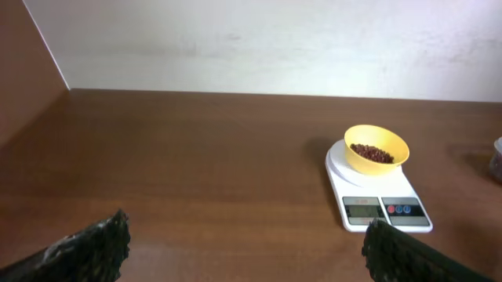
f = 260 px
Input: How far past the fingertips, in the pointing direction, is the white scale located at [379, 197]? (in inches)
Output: approx. 12.1 inches
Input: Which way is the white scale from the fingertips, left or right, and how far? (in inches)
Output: right 9.3 inches
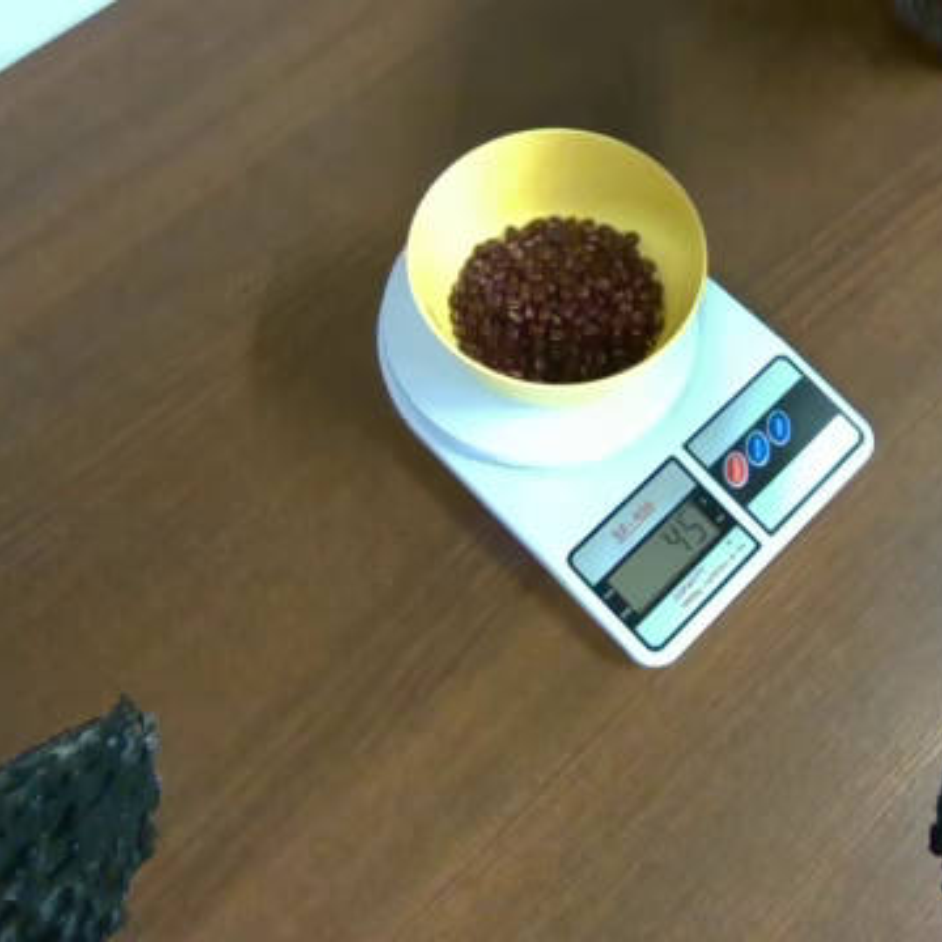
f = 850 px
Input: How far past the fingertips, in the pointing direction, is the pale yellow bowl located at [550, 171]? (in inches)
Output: approx. 12.7 inches
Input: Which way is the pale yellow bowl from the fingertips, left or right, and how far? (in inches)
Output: left 0.2 inches
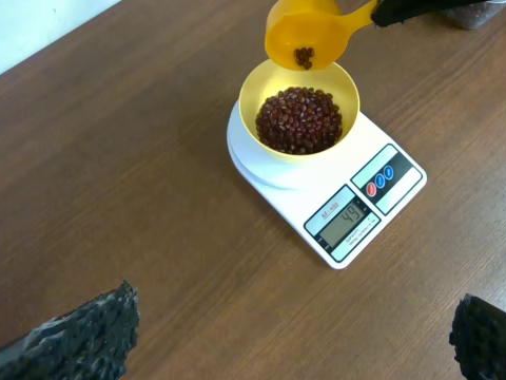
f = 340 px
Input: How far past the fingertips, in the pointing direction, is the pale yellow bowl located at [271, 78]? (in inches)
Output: approx. 12.5 inches
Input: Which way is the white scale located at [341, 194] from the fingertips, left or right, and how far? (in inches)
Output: right 1.7 inches
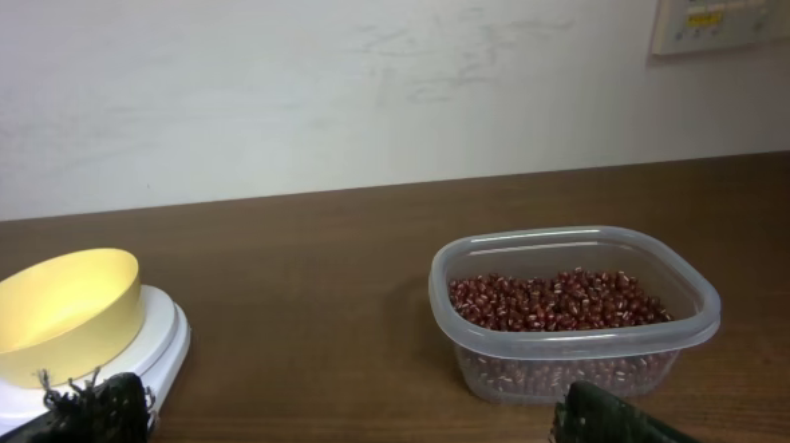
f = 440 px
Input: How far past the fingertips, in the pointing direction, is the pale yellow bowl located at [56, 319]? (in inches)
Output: approx. 8.7 inches
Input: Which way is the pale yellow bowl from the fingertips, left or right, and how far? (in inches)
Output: left 9.8 inches
